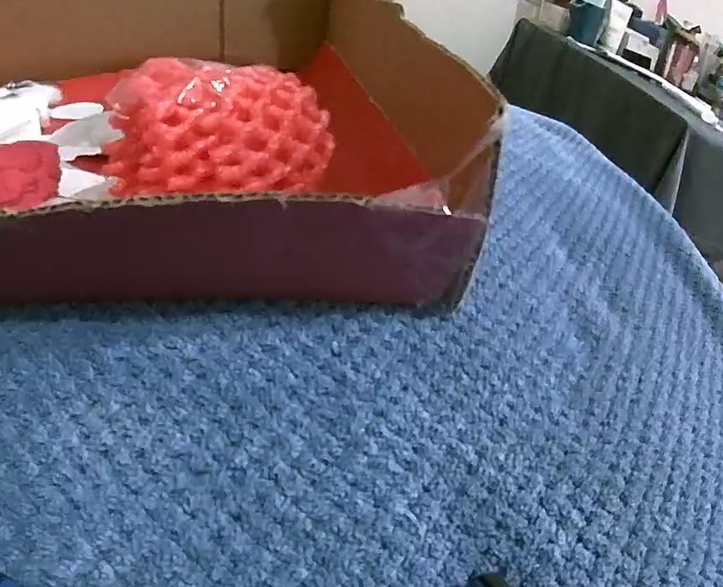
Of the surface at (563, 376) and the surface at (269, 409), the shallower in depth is the surface at (269, 409).
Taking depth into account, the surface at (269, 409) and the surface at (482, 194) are 8 centimeters apart.
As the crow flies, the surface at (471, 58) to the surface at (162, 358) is 132 centimeters.
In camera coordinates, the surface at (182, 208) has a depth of 12 centimeters.
